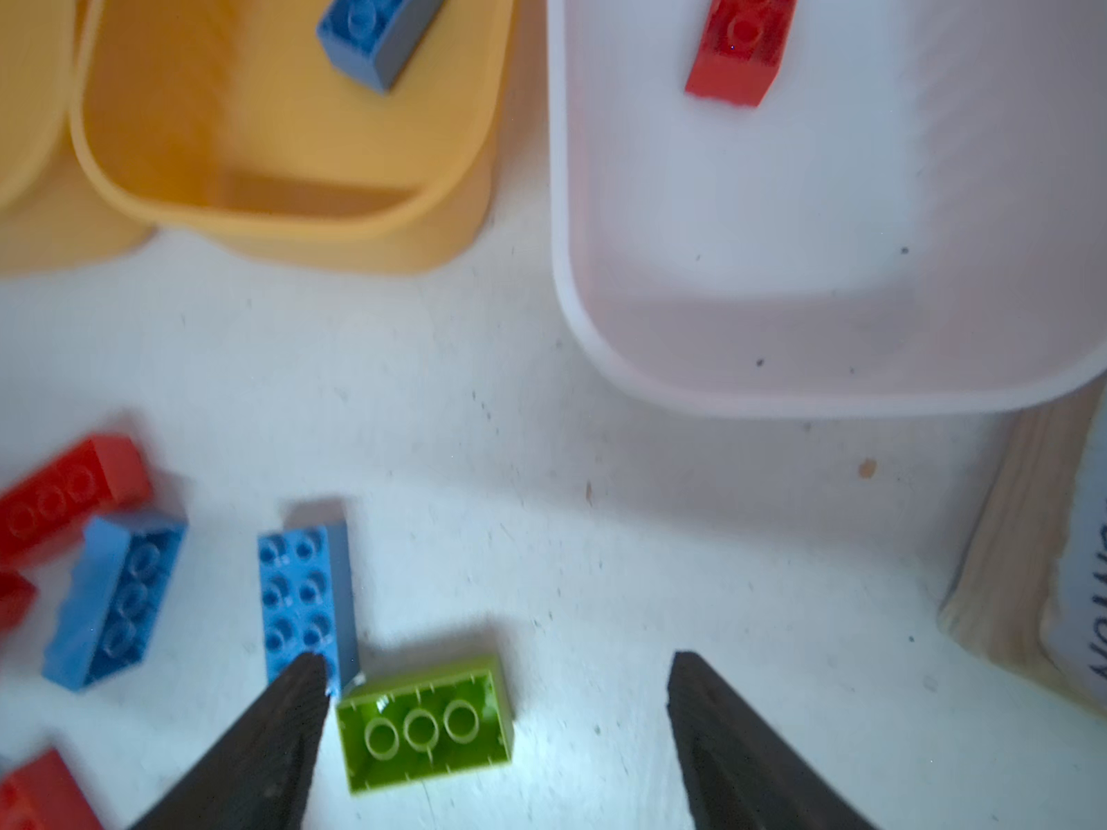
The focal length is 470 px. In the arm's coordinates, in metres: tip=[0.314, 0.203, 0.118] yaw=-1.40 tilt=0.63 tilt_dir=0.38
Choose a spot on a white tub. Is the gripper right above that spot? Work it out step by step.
White tub: pixel (892, 243)
Going straight down, the gripper lands at: (525, 576)
Gap right in the picture ≈ 0.154 m
Gap up in the picture ≈ 0.129 m
Picture right, in the arm's axes = (cos(yaw), sin(yaw)) = (cos(-1.40), sin(-1.40)) = (0.170, -0.985)
Picture up, in the arm's axes = (-sin(yaw), cos(yaw)) = (0.985, 0.170)
Move = gap right × picture right + gap up × picture up = 0.154 × (0.170, -0.985) + 0.129 × (0.985, 0.170) = (0.153, -0.130) m
Target = tip + move = (0.314, 0.203) + (0.153, -0.130) = (0.467, 0.073) m
Length of the move = √(0.153² + (-0.130)²) = 0.201 m
Lined up (within 0.02 m)? 0.201 ≥ 0.02, so no
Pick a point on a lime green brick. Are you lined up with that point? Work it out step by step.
Lime green brick: pixel (422, 724)
Going straight down, the gripper lands at: (525, 576)
Gap right in the picture ≈ -0.039 m
Gap up in the picture ≈ -0.050 m
Picture right, in the arm's axes = (cos(yaw), sin(yaw)) = (cos(-1.40), sin(-1.40)) = (0.170, -0.985)
Picture up, in the arm's axes = (-sin(yaw), cos(yaw)) = (0.985, 0.170)
Move = gap right × picture right + gap up × picture up = -0.039 × (0.170, -0.985) + (-0.050) × (0.985, 0.170) = (-0.056, 0.030) m
Target = tip + move = (0.314, 0.203) + (-0.056, 0.030) = (0.258, 0.233) m
Length of the move = √((-0.056)² + 0.030²) = 0.064 m
Lined up (within 0.02 m)? 0.064 ≥ 0.02, so no
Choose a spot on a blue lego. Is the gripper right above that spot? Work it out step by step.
Blue lego: pixel (302, 557)
Going straight down, the gripper lands at: (525, 576)
Gap right in the picture ≈ -0.089 m
Gap up in the picture ≈ 0.009 m
Picture right, in the arm's axes = (cos(yaw), sin(yaw)) = (cos(-1.40), sin(-1.40)) = (0.170, -0.985)
Picture up, in the arm's axes = (-sin(yaw), cos(yaw)) = (0.985, 0.170)
Move = gap right × picture right + gap up × picture up = -0.089 × (0.170, -0.985) + 0.009 × (0.985, 0.170) = (-0.006, 0.089) m
Target = tip + move = (0.314, 0.203) + (-0.006, 0.089) = (0.308, 0.292) m
Length of the move = √((-0.006)² + 0.089²) = 0.089 m
Lined up (within 0.02 m)? 0.089 ≥ 0.02, so no
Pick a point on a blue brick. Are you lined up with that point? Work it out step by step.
Blue brick: pixel (131, 543)
Going straight down, the gripper lands at: (525, 576)
Gap right in the picture ≈ -0.166 m
Gap up in the picture ≈ 0.013 m
Picture right, in the arm's axes = (cos(yaw), sin(yaw)) = (cos(-1.40), sin(-1.40)) = (0.170, -0.985)
Picture up, in the arm's axes = (-sin(yaw), cos(yaw)) = (0.985, 0.170)
Move = gap right × picture right + gap up × picture up = -0.166 × (0.170, -0.985) + 0.013 × (0.985, 0.170) = (-0.015, 0.166) m
Target = tip + move = (0.314, 0.203) + (-0.015, 0.166) = (0.299, 0.369) m
Length of the move = √((-0.015)² + 0.166²) = 0.167 m
Lined up (within 0.02 m)? 0.167 ≥ 0.02, so no
